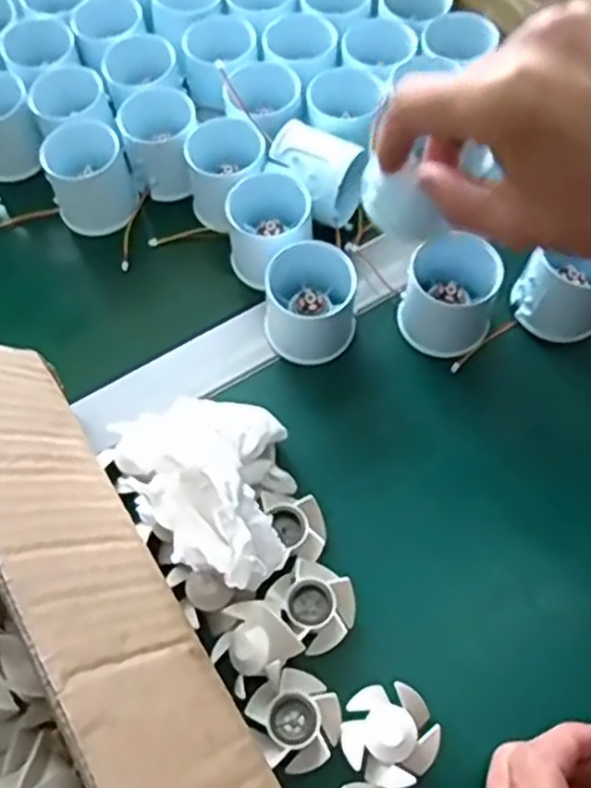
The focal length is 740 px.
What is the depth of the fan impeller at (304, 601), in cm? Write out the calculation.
Edges: (291, 568), (344, 639)
Physical span ~ 4.5 cm
Span in the image = sqrt((344 - 291)**2 + (639 - 568)**2) = 89 px
Depth = focal length * physical span / span in the image = 740 * 4.5 / 89 = 37.4 cm
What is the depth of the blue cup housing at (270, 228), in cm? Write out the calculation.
Edges: (262, 171), (262, 291)
Physical span ~ 7.5 cm
Span in the image = 291 - 171 = 120 px
Depth = focal length * physical span / span in the image = 740 * 7.5 / 120 = 46.2 cm
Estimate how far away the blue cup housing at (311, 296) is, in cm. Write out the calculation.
Edges: (310, 239), (310, 366)
Physical span ~ 7.5 cm
Span in the image = 366 - 239 = 127 px
Depth = focal length * physical span / span in the image = 740 * 7.5 / 127 = 43.7 cm
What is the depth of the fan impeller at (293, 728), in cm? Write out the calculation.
Edges: (293, 667), (293, 775)
Physical span ~ 5.1 cm
Span in the image = 775 - 667 = 108 px
Depth = focal length * physical span / span in the image = 740 * 5.1 / 108 = 34.9 cm
